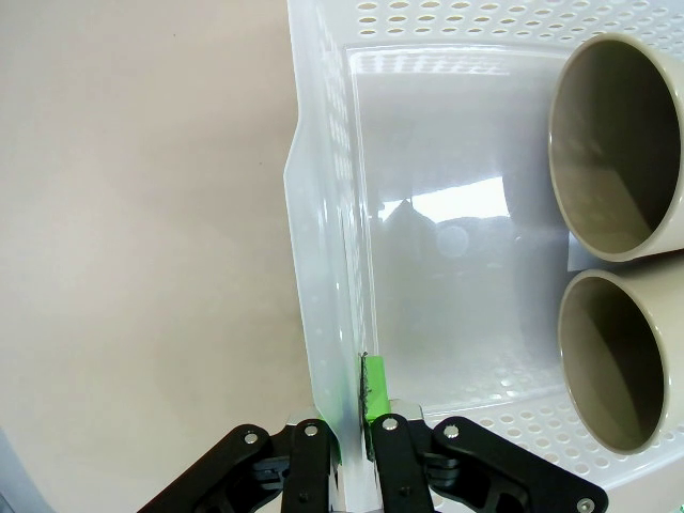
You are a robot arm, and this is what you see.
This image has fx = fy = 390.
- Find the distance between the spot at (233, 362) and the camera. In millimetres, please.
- 211 mm
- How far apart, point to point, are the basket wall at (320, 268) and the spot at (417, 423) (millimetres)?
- 53 mm
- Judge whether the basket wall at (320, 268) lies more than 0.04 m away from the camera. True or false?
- true
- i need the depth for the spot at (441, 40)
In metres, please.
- 0.155 m
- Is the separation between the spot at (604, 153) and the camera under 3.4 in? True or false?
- false
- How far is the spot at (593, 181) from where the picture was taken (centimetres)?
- 16.4 cm
